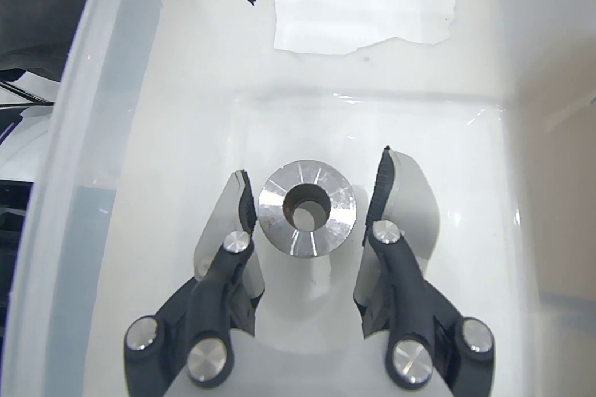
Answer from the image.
From the image, the width of the cylindrical bearing located at (320, 192) is estimated at 0.04 m.
